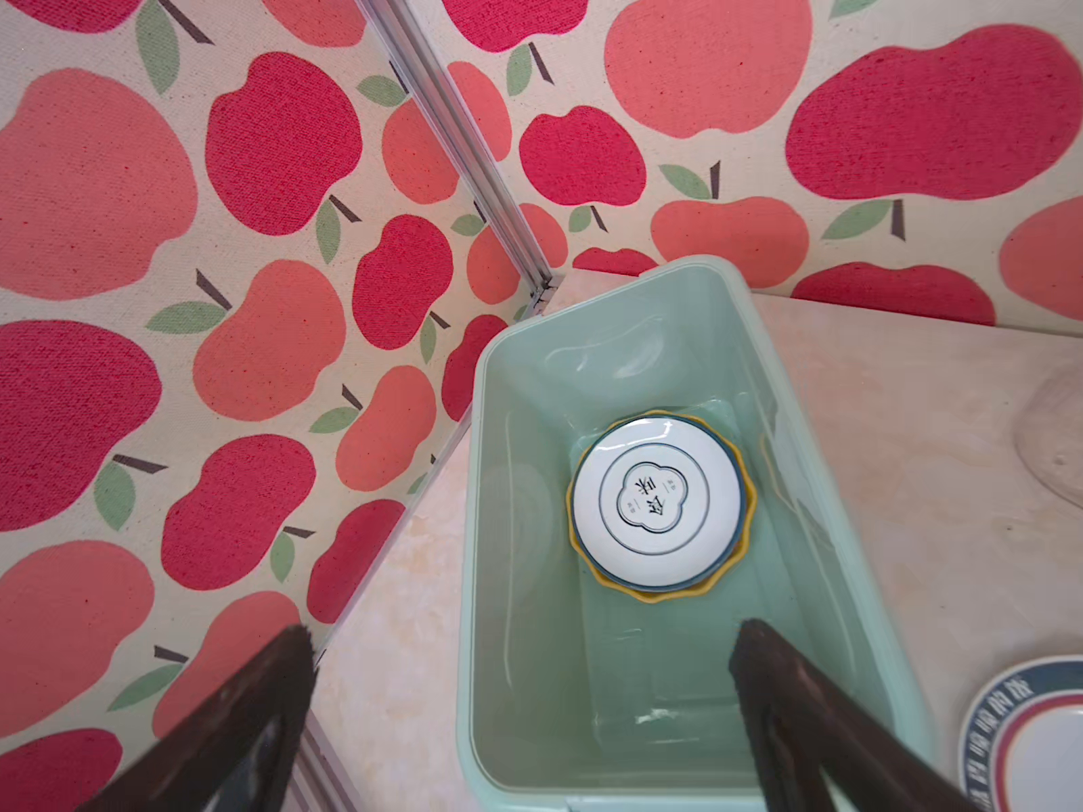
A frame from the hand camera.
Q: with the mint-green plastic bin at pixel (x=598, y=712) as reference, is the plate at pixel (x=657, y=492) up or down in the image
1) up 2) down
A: 1
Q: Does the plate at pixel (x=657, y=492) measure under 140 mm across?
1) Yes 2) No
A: 2
